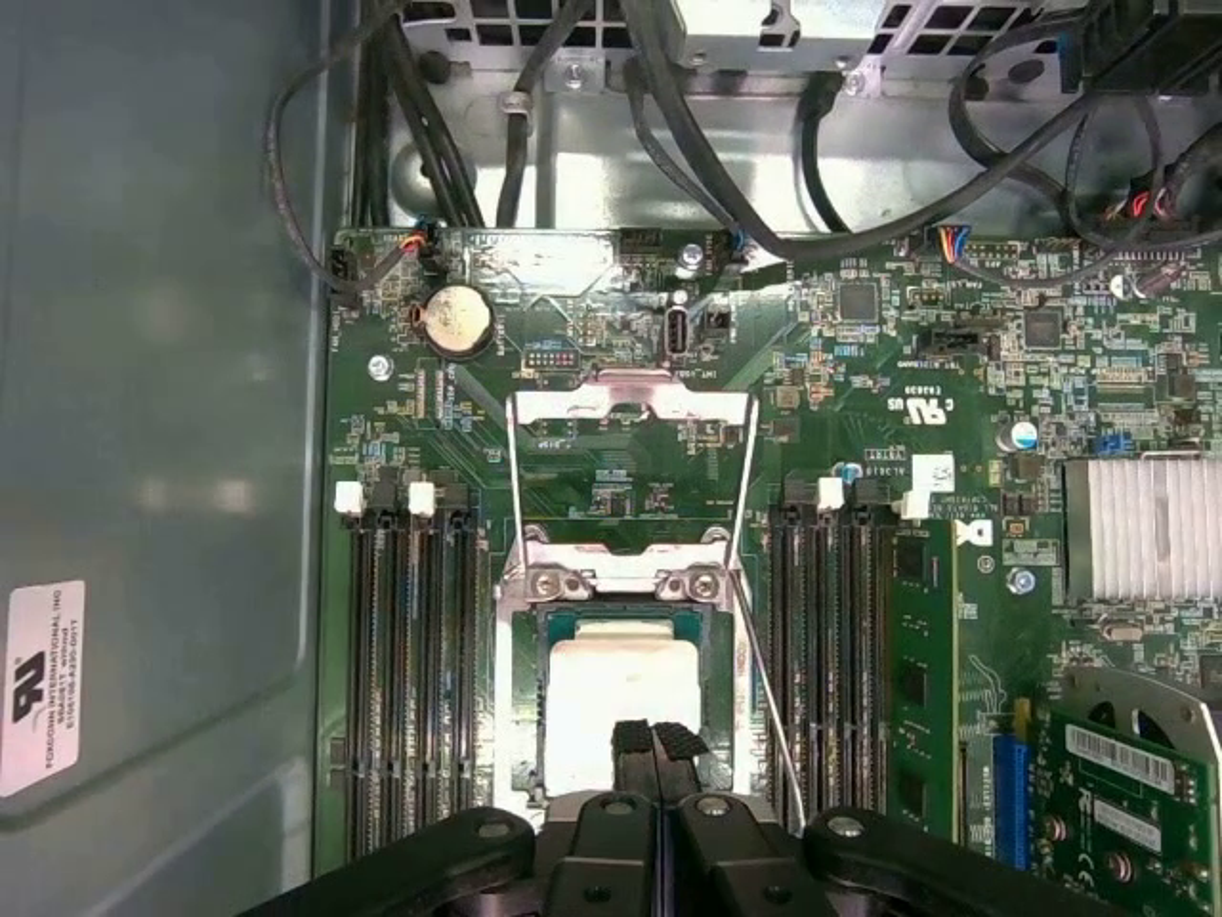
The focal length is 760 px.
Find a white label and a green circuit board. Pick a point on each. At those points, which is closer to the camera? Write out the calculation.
White label: pixel (41, 726), depth ≈ 11.6 cm
Green circuit board: pixel (888, 367), depth ≈ 23.3 cm
Depths: 11.6 < 23.3
Closer to the camera: white label
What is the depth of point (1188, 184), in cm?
24.4
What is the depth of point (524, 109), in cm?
24.7
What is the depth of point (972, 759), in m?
0.226
